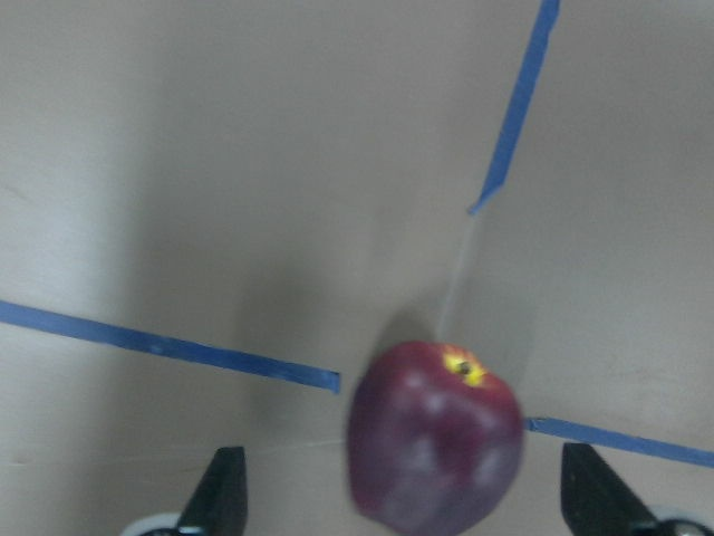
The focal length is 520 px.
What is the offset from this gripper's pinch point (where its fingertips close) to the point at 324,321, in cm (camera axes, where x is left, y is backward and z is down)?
(2.9, -7.6, -3.4)

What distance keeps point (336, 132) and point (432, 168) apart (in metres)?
0.045

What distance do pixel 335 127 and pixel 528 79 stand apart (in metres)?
0.088

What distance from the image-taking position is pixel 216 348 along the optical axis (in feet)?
0.761

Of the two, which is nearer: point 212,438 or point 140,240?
point 140,240

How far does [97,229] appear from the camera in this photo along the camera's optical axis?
21.5cm

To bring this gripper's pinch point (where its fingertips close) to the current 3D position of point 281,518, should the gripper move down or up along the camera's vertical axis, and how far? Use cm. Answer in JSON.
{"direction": "down", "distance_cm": 6.5}

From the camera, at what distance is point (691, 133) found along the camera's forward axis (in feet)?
0.801

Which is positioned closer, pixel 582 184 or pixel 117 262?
pixel 117 262

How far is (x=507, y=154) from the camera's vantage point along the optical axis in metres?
0.233

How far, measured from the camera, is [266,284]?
229mm

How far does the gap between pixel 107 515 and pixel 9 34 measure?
21.0 centimetres

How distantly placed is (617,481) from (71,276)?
21.0 cm

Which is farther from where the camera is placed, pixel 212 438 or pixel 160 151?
pixel 212 438

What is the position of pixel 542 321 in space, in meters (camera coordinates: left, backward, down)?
(-0.089, -0.252, 0.025)

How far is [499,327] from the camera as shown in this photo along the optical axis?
0.250m

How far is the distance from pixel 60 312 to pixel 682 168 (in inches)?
11.42

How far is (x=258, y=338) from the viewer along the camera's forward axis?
234mm

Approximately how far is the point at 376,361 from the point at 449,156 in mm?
98

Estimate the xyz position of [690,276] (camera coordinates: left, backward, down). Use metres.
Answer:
(-0.166, -0.259, 0.003)

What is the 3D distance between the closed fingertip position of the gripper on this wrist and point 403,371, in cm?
5.0

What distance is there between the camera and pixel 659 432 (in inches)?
10.86

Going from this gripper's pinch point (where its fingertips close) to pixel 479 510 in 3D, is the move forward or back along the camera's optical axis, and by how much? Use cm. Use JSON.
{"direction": "forward", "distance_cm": 5.2}

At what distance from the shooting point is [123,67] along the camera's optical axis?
20.3cm

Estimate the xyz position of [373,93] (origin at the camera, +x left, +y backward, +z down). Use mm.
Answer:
(-6, -219, -75)
